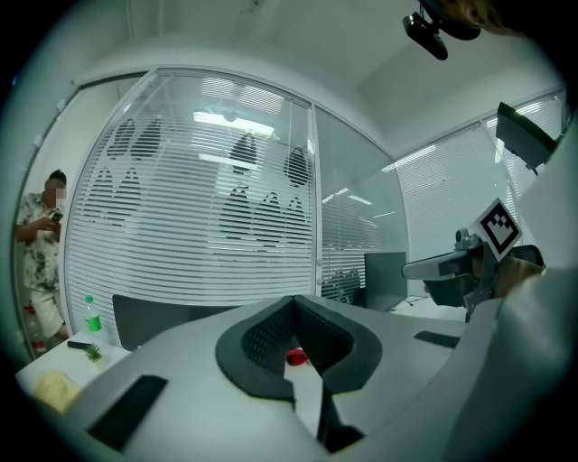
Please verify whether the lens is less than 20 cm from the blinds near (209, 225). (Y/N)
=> N
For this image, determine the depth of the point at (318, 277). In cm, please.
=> 62.8
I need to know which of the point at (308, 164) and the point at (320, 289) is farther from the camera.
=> point at (308, 164)
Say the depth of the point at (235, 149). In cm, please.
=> 58.2
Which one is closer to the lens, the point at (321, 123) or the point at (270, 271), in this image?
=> point at (270, 271)
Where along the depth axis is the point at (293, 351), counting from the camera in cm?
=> 47.4
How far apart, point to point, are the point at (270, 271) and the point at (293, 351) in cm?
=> 37.4
